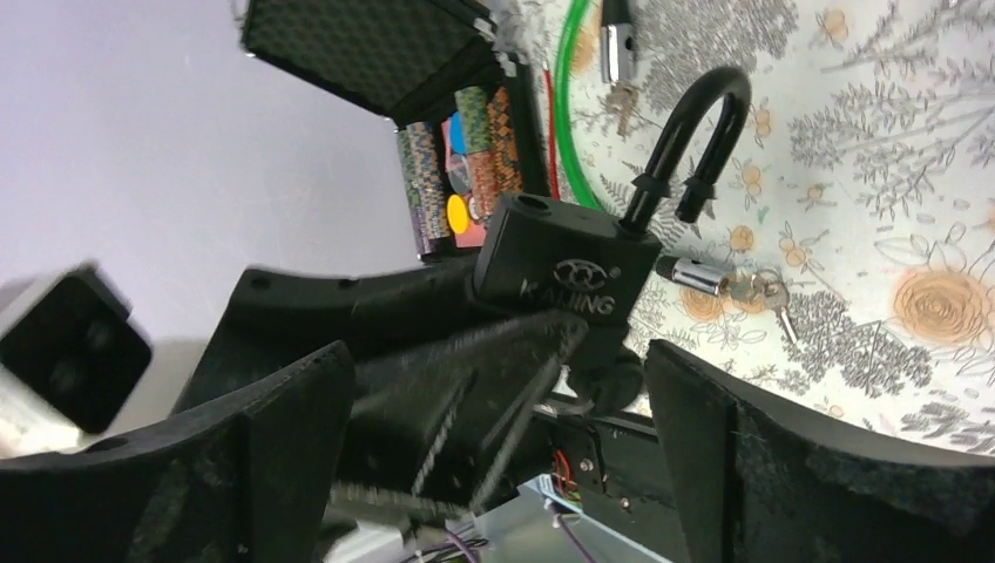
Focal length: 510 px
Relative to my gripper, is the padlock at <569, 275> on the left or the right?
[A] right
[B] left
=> [A]
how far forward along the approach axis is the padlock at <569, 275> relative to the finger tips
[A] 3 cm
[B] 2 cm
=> [B]
